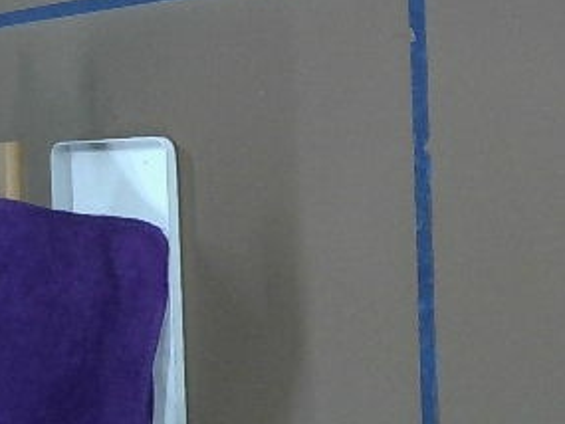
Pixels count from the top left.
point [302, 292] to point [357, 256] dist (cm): 4.5
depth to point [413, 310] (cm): 48.9
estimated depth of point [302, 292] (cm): 53.4
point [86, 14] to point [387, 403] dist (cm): 32.6
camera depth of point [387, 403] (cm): 50.5
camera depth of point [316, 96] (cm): 51.6
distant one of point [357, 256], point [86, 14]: point [86, 14]
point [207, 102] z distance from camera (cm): 56.6
